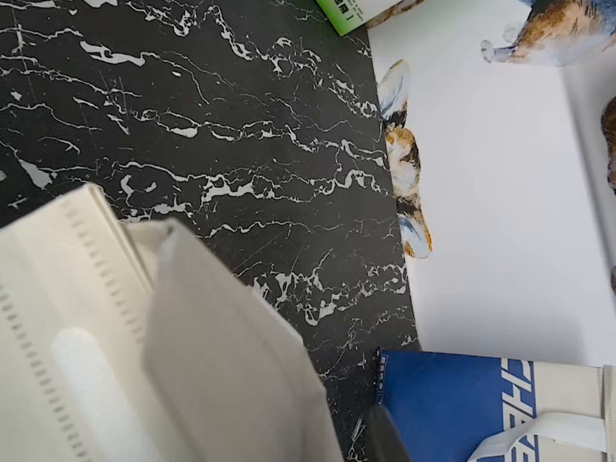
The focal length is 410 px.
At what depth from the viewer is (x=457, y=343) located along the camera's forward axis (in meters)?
0.590

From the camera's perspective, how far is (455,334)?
1.946 feet

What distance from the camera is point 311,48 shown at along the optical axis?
1.729ft

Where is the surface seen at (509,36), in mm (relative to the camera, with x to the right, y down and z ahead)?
(268, -242, 517)

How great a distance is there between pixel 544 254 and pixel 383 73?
350mm

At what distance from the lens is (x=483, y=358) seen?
17.48 inches

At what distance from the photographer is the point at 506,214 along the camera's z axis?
0.536m

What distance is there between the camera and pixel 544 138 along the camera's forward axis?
0.498 meters

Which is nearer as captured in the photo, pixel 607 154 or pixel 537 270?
pixel 607 154

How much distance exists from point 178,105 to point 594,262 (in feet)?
1.589

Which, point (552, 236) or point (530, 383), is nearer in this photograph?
point (530, 383)

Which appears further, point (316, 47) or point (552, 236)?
point (316, 47)

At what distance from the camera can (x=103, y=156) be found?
0.332m

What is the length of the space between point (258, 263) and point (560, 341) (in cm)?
37.7

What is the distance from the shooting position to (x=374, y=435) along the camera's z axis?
0.269 ft

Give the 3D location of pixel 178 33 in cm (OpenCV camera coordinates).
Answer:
(-12.5, -18.0, 39.3)

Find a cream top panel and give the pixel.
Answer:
(237, 342)

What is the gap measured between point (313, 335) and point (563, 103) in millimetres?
395
